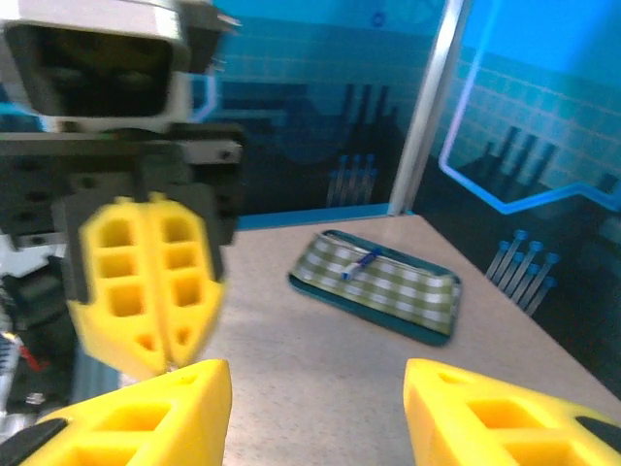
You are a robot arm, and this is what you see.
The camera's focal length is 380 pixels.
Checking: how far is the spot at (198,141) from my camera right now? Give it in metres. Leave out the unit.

0.165

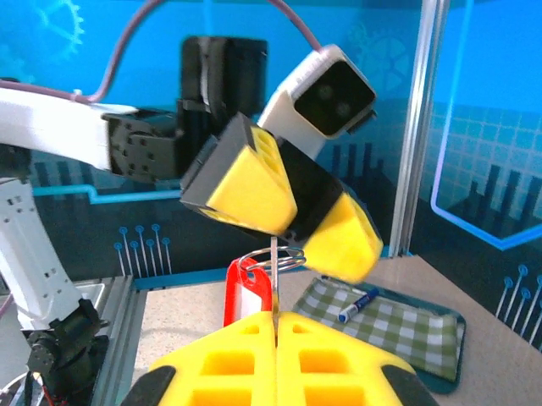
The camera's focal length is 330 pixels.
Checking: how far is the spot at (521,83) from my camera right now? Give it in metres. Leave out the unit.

0.588

